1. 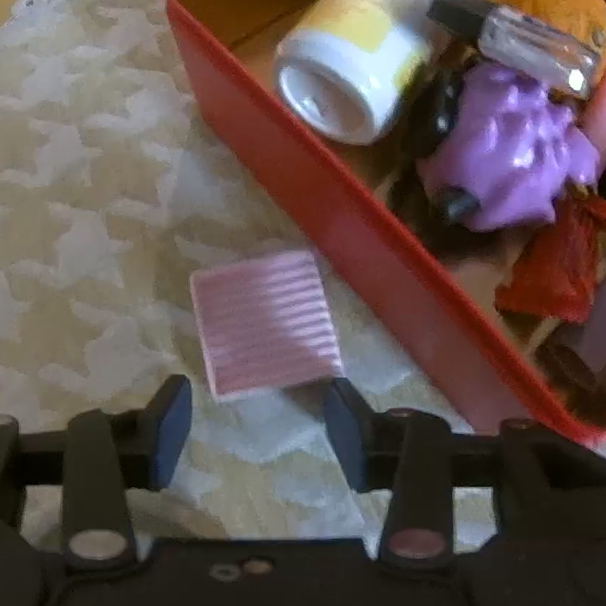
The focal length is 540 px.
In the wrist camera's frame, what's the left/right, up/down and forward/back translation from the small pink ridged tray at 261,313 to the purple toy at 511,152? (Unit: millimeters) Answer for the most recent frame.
right 68 millimetres, up 46 millimetres and back 41 millimetres
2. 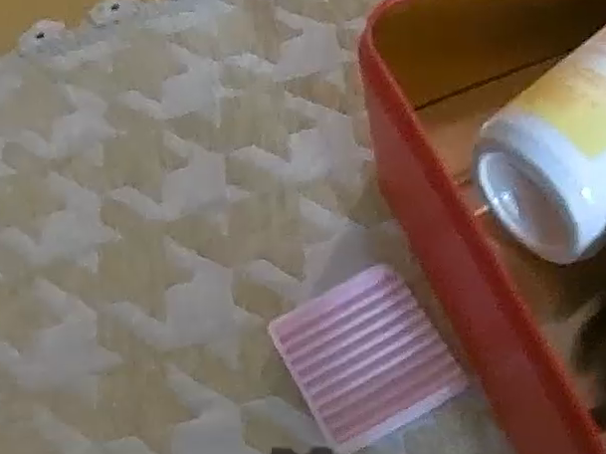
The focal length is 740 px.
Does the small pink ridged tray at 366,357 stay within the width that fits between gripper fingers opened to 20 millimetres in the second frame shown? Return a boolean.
false
